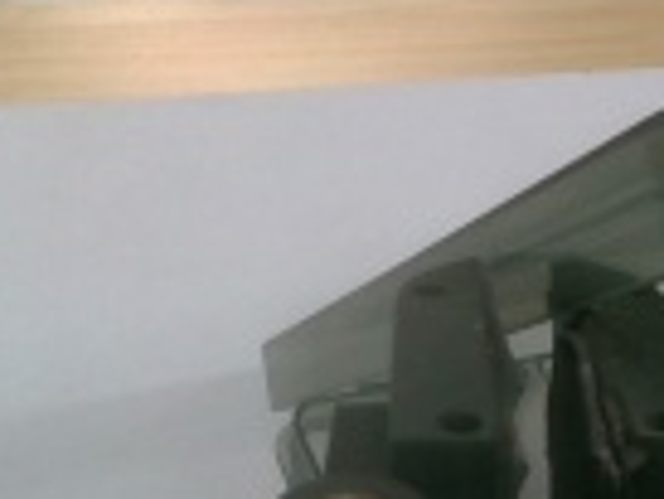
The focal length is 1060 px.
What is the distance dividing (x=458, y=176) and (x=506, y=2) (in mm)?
174

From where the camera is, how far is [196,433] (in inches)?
9.15

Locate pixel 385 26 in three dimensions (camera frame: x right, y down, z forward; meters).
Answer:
(0.022, -0.090, 0.429)

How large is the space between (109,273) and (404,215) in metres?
0.084

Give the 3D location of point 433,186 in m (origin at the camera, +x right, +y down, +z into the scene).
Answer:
(0.031, -0.019, 0.313)

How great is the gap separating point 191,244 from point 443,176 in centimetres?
8.2

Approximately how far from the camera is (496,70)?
1.363ft

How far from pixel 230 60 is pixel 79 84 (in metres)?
0.056

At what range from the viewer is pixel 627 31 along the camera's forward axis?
1.500ft

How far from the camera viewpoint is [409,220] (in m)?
0.298

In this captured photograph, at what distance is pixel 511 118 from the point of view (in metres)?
0.347

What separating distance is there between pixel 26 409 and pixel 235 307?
56 millimetres

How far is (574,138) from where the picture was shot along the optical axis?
1.129 ft

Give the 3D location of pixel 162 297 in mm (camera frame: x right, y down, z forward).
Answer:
(-41, 12, 262)

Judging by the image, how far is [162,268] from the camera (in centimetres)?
27.0

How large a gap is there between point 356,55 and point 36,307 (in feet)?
0.636

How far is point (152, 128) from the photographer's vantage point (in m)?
0.316

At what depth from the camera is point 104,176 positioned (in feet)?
0.968
